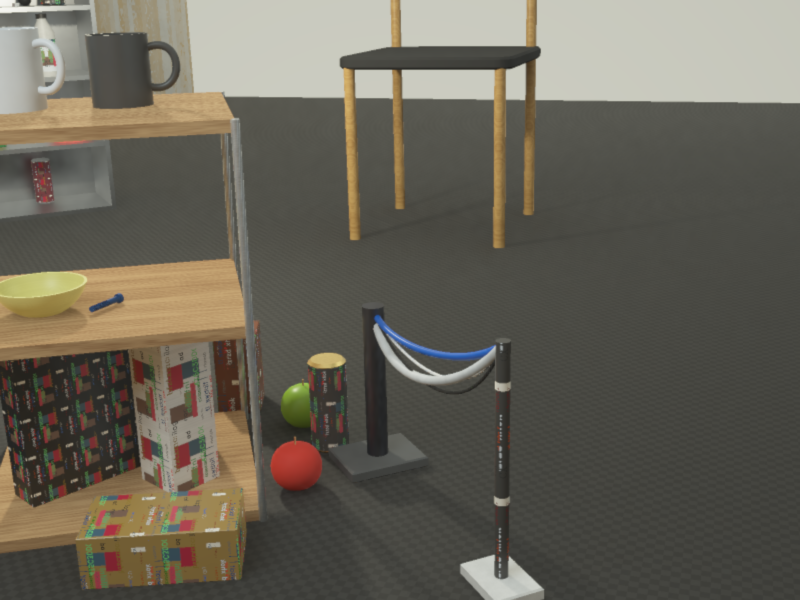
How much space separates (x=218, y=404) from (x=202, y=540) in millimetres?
467

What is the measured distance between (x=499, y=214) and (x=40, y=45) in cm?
143.8

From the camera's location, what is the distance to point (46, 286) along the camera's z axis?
4.248 feet

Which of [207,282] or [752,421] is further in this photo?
[752,421]

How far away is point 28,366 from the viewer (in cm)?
123.0

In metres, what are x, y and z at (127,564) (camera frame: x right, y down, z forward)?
(-0.300, 0.291, 1.118)

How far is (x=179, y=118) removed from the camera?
113.1cm

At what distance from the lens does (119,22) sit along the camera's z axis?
538.0 cm

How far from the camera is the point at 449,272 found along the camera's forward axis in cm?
231.0

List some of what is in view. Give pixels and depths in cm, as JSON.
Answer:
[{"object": "box", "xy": [175, 415], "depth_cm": 126.9}, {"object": "bolt", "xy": [108, 302], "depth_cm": 126.1}]

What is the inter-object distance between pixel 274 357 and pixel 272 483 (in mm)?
482

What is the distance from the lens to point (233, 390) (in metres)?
1.562

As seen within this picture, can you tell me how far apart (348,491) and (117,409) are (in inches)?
12.64

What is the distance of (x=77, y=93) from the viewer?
315.2cm

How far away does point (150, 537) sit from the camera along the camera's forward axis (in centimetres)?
111.0

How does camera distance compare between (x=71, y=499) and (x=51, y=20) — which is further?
(x=51, y=20)

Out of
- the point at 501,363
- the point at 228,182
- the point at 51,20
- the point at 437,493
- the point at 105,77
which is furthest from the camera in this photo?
the point at 51,20

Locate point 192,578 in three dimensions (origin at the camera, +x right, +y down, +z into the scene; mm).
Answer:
(-230, 309, 1129)
